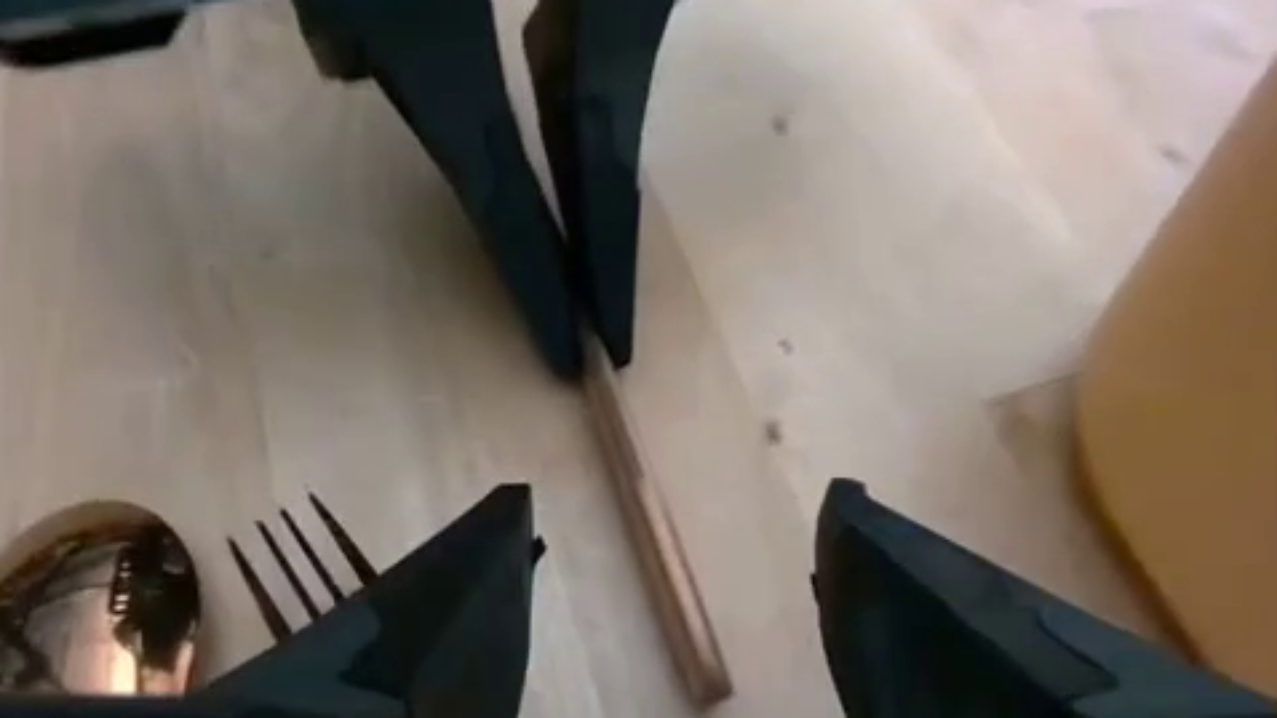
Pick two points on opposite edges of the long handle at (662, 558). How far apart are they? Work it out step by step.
Real size: about 7.3 cm
Opposite edges: (587, 343), (714, 703)
Apparent size = sqrt((714 - 587)^2 + (703 - 343)^2) = 382 px
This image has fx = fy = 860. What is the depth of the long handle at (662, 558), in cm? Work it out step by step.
Depth = focal length * real size / apparent size = 860 * 7.3 / 382 = 16.4 cm
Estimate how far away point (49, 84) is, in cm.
20.7
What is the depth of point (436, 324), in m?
0.180
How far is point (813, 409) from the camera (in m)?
0.176
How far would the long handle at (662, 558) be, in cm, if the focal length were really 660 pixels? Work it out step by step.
Depth = focal length * real size / apparent size = 660 * 7.3 / 382 = 12.6 cm
